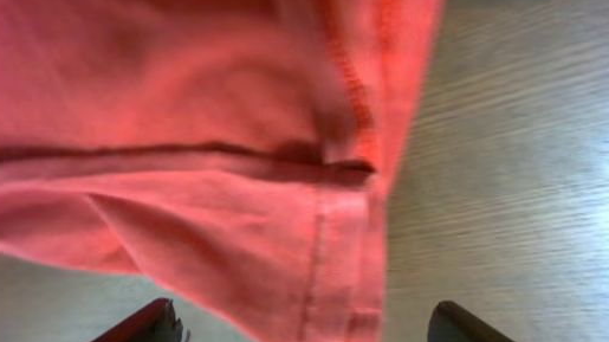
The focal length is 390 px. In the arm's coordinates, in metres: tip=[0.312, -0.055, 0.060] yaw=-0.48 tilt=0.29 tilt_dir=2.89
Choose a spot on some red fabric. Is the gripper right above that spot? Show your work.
Red fabric: pixel (170, 103)
Spot straight below the gripper: (349, 193)
Gap right in the picture ≈ -0.080 m
Gap up in the picture ≈ 0.026 m
Picture right, in the arm's axes = (cos(yaw), sin(yaw)) = (cos(-0.48), sin(-0.48)) = (0.887, -0.462)
Picture up, in the arm's axes = (-sin(yaw), cos(yaw)) = (0.462, 0.887)
Move = gap right × picture right + gap up × picture up = -0.080 × (0.887, -0.462) + 0.026 × (0.462, 0.887) = (-0.059, 0.060) m
Goal = tip + move = (0.312, -0.055) + (-0.059, 0.060) = (0.253, 0.005) m
Length of the move = √((-0.059)² + 0.060²) = 0.084 m
Lined up (within 0.02 m)? 0.084 ≥ 0.02, so no
